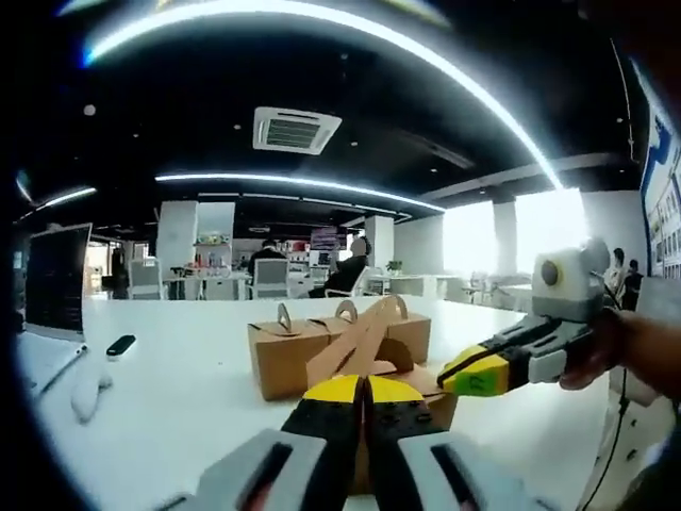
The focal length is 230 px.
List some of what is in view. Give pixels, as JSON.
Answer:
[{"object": "white mouse", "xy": [85, 399]}]

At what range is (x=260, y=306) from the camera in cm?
87.8

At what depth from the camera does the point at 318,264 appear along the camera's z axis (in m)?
3.55

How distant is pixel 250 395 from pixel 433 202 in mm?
5364

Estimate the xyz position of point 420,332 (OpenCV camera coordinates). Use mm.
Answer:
(109, 101, 373)

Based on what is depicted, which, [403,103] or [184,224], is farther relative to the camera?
[184,224]

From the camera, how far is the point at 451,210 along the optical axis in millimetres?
4827

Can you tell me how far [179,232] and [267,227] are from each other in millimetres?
2382

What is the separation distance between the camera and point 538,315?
0.552 feet

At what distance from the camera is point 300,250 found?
5.46 meters

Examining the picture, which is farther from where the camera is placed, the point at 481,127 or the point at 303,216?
the point at 303,216

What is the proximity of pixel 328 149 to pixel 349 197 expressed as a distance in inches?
83.79

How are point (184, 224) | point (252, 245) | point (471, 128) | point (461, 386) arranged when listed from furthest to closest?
point (252, 245) → point (184, 224) → point (471, 128) → point (461, 386)

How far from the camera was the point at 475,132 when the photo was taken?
220.0cm

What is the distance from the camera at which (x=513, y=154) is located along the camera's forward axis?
2.49 metres

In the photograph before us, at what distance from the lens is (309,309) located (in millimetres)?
877

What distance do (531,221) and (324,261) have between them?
3.94 metres

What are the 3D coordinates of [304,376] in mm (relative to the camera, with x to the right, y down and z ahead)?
(-69, 132, 266)
